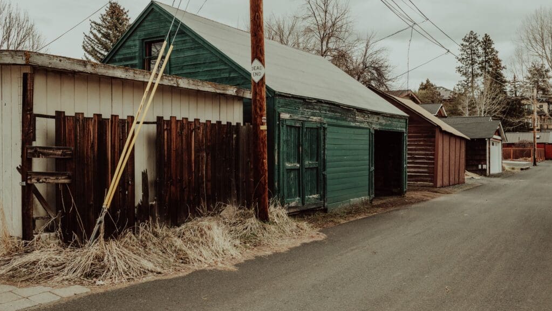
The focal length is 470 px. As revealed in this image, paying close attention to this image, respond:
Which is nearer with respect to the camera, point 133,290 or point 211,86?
point 133,290

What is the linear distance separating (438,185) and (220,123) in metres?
14.8

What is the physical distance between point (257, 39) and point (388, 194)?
10402 mm

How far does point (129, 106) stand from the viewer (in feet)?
24.5

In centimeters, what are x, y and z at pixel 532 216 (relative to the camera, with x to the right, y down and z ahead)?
(618, 147, 1147)

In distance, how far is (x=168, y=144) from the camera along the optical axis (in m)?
7.55

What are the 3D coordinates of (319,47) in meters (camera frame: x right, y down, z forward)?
(3.34, -8.28, 36.34)

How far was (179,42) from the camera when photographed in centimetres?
1210

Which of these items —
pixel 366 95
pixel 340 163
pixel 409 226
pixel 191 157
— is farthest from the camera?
pixel 366 95

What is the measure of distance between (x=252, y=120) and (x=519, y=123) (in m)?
64.2

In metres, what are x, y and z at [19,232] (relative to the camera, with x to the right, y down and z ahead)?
(-3.47, 1.04, 6.33)

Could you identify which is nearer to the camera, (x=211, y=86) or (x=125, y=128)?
(x=125, y=128)

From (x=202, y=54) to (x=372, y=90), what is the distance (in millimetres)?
11561

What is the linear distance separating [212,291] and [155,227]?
8.15 feet

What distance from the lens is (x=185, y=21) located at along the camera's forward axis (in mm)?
12014

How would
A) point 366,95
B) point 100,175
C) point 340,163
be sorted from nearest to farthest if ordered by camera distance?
point 100,175 → point 340,163 → point 366,95

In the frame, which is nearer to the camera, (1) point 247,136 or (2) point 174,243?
(2) point 174,243

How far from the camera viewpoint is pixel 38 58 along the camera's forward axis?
19.0 feet

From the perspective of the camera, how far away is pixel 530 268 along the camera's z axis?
21.0ft

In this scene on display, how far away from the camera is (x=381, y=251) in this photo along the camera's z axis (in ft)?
24.5

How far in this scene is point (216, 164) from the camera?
338 inches

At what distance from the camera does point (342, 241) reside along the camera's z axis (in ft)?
27.3

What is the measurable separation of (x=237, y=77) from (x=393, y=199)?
7485mm
